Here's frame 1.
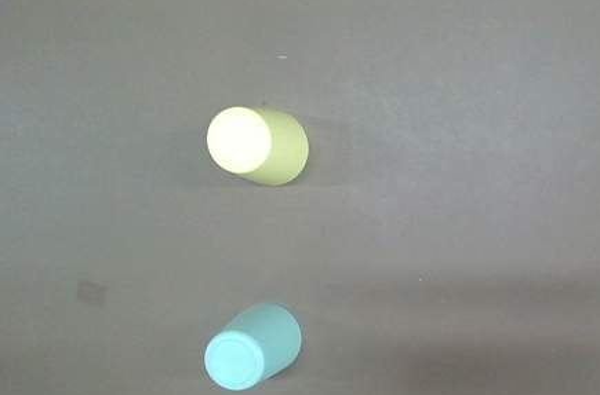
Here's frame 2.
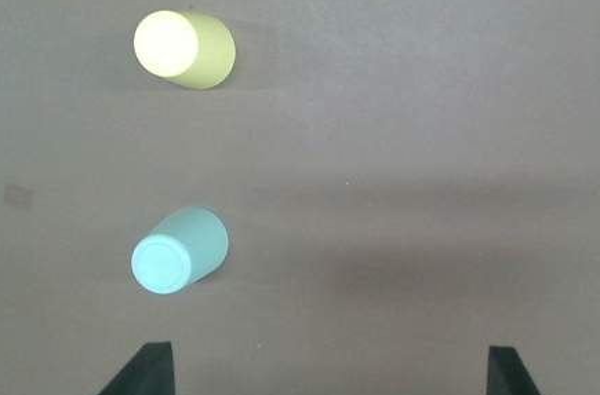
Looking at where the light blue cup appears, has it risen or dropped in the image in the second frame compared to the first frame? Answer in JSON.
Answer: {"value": "risen"}
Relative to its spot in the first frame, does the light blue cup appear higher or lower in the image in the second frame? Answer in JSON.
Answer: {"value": "higher"}
